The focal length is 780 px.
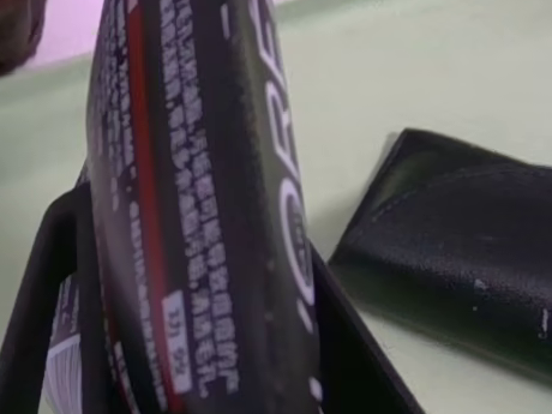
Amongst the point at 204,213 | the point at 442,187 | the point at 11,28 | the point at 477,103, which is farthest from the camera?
the point at 477,103

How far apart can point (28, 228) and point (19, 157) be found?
0.032m

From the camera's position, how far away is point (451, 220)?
0.265 meters

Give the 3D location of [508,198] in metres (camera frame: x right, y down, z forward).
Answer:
(0.073, -0.002, 0.271)

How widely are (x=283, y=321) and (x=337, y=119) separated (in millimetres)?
245

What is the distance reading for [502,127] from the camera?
0.318 m

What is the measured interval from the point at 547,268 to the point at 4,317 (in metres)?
0.187

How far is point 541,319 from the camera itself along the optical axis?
25.0 cm

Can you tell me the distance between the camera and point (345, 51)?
330 millimetres

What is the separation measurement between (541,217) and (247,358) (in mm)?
208

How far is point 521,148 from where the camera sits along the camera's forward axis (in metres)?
0.315

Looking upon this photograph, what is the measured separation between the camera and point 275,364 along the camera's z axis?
0.253 ft

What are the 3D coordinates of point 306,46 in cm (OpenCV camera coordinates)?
(1.1, -6.6, 33.1)

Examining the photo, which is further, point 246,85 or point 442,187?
point 442,187

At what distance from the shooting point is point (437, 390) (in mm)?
278

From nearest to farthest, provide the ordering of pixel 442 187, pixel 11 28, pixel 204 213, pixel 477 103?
pixel 204 213 → pixel 11 28 → pixel 442 187 → pixel 477 103

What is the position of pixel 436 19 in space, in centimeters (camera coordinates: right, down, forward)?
(6.2, -7.5, 33.7)

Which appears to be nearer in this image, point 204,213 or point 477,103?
point 204,213

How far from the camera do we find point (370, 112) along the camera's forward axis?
1.049 ft

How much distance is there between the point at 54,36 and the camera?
33.3 centimetres

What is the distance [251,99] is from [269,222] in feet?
0.043
